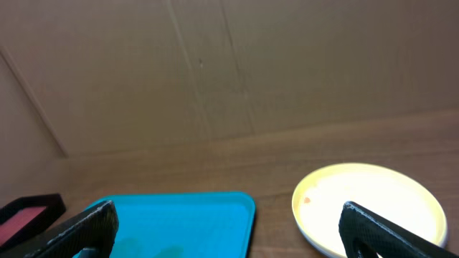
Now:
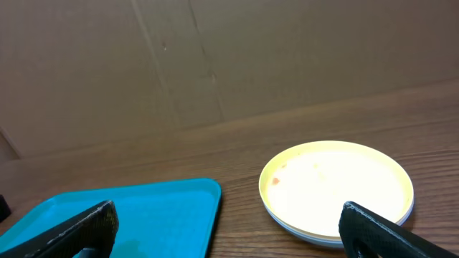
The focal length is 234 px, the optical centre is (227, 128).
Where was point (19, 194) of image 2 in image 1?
[70, 193]
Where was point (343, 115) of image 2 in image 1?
[374, 134]
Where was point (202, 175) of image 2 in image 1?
[236, 188]
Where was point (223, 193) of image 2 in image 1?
[257, 208]
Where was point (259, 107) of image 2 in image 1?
[288, 121]
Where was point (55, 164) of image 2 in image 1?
[98, 166]
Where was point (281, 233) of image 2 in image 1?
[312, 252]
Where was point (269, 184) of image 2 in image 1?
[301, 203]
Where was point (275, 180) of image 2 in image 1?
[307, 199]
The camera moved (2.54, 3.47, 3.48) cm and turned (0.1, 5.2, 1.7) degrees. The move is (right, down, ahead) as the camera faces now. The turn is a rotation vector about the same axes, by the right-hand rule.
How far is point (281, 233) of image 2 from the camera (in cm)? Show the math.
In image 1: (312, 252)
Lens distortion: small
Corrected for the turn = (312, 252) rotated by (-0.1, -5.2, -1.7) degrees = (292, 247)
Parallax in y = 247 - 233 = 14 px
Pixels from centre = 247 - 128 = 119 px
Depth = (focal length * move down - pixels from centre * move ahead) / parallax = (234 * 3.47 - 119 * 3.48) / 14 = (811.98 - 414.12) / 14 = 397.86 / 14 = 28.4 cm
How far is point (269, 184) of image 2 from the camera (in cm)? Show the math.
In image 1: (301, 203)
Lens distortion: small
Corrected for the turn = (301, 203) rotated by (-0.1, -5.2, -1.7) degrees = (280, 200)
Parallax in y = 200 - 184 = 16 px
Pixels from centre = 200 - 128 = 72 px
Depth = (focal length * move down - pixels from centre * move ahead) / parallax = (234 * 3.47 - 72 * 3.48) / 16 = (811.98 - 250.56) / 16 = 561.42 / 16 = 35.1 cm
